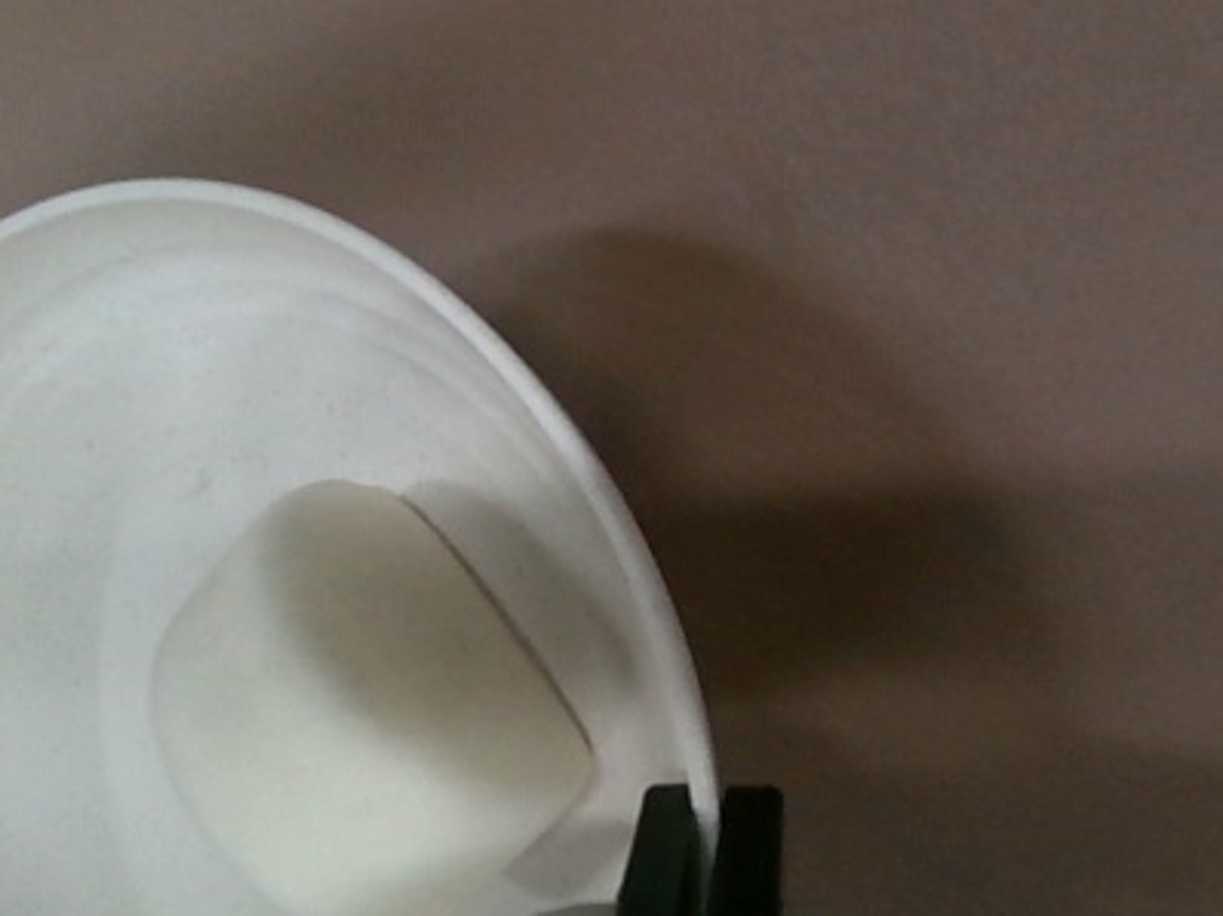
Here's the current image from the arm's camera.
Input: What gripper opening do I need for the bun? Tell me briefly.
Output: Measured across, the bun comes to 62 millimetres.
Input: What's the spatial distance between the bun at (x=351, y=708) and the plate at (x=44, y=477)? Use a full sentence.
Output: As the crow flies, the bun to the plate is 72 millimetres.
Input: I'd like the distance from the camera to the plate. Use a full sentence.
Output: The z-distance from the camera to the plate is 207 millimetres.
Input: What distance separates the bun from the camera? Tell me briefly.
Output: From the lens, the bun is about 192 millimetres away.
